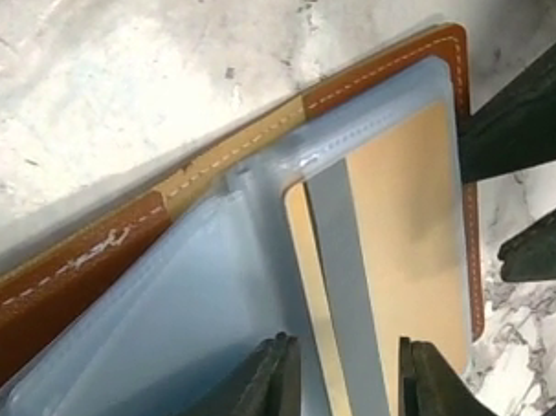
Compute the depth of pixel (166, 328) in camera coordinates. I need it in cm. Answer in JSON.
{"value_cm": 12.2}
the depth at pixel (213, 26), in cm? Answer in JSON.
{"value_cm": 13.8}
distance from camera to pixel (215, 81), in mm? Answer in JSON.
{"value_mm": 141}
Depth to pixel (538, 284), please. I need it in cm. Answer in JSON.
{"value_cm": 28.1}
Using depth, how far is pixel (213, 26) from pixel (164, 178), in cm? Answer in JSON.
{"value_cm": 2.9}
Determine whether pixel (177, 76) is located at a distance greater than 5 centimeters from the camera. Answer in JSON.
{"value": true}
